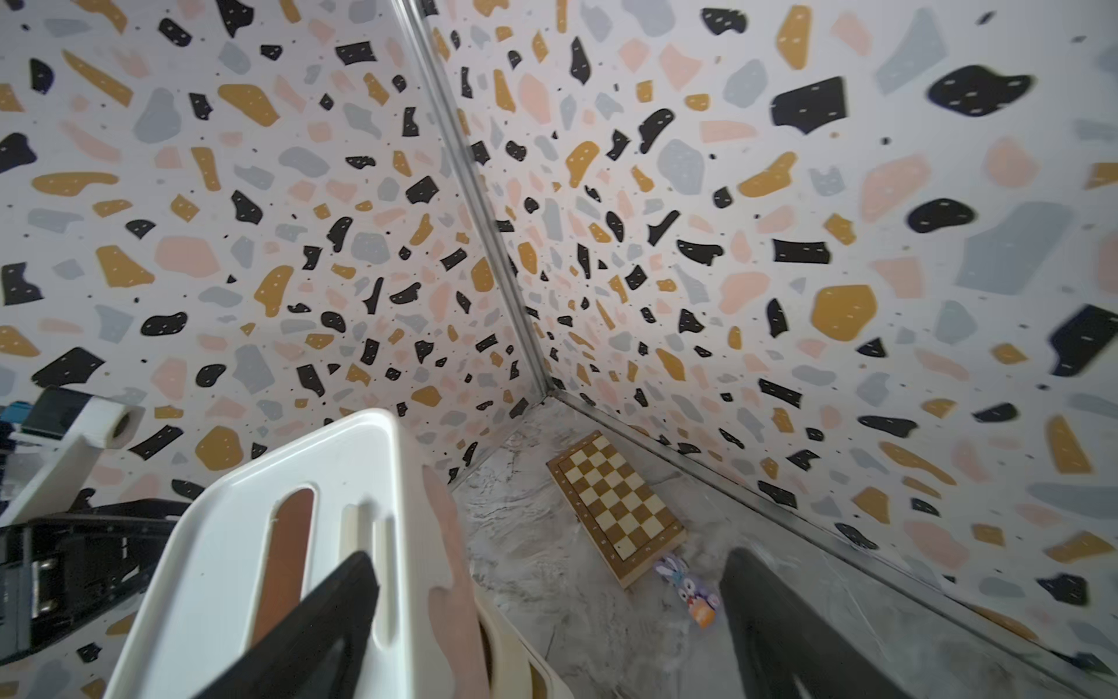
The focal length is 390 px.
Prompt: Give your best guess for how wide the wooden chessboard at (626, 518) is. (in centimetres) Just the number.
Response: 11.9

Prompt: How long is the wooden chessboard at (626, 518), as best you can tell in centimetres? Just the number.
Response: 23.3

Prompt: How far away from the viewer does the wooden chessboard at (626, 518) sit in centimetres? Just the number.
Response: 60.9

